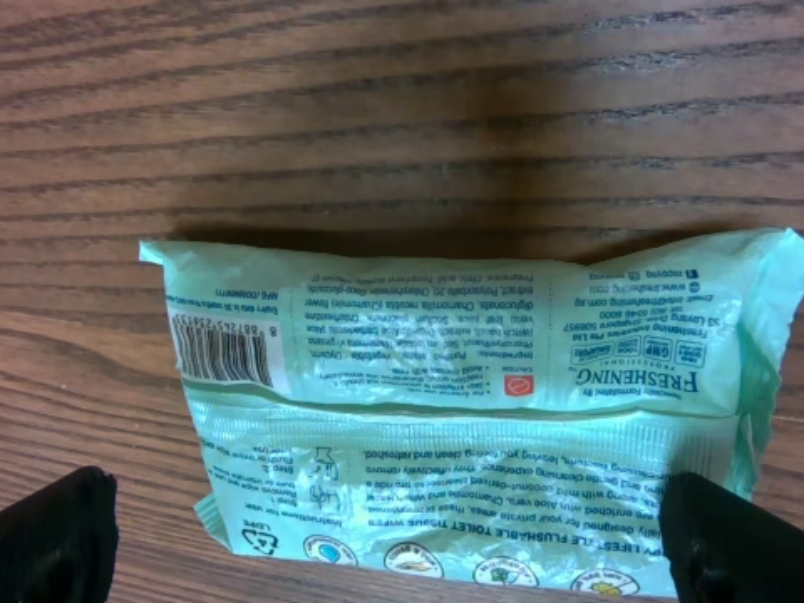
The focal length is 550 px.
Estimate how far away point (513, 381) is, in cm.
9.9
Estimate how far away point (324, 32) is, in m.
0.11
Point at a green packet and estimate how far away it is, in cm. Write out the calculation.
Pixel: (453, 409)
Opposite edges: (194, 422), (771, 411)
Span in pixels = sqrt((771 - 194)**2 + (422 - 411)**2) = 577 px
Physical span ~ 11.3 cm
Depth = focal length * physical span / span in pixels = 550 * 11.3 / 577 = 10.8 cm
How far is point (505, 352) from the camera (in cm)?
9.6
